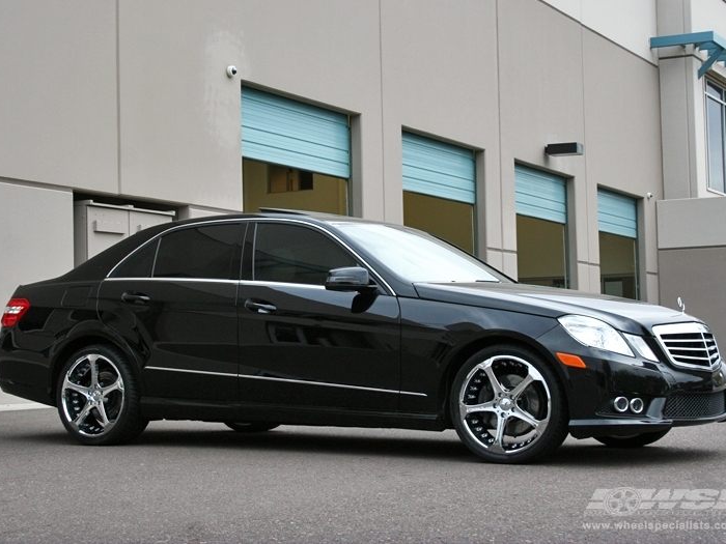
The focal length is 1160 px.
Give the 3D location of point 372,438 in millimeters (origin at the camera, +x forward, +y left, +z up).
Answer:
(8211, -70, -1180)

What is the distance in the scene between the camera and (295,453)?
7222 mm

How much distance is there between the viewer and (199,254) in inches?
305

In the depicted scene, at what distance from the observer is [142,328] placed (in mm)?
7660

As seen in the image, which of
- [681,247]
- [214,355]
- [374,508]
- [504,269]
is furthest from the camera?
[681,247]

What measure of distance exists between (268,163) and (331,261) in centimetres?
911

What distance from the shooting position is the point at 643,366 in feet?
20.6

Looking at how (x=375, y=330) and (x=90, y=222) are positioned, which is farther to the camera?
(x=90, y=222)

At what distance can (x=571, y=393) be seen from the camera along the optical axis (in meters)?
6.27

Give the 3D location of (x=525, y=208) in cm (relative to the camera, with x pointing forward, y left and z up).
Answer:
(2327, -325, 127)

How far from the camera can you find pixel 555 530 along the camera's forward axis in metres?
4.46

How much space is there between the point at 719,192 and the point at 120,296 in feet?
87.3

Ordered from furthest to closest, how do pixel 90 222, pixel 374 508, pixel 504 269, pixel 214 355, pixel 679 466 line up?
pixel 504 269, pixel 90 222, pixel 214 355, pixel 679 466, pixel 374 508

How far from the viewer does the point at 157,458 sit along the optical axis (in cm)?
700

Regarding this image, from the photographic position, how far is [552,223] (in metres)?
25.0

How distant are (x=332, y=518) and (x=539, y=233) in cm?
2090

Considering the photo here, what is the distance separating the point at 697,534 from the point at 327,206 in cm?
1380

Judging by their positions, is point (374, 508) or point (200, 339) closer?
point (374, 508)

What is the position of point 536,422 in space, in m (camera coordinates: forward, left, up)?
(6.33, -0.95, -0.82)

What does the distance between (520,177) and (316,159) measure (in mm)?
7103

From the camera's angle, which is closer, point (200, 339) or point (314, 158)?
point (200, 339)

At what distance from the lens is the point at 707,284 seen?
28929 mm

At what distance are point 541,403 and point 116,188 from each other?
8.18 metres
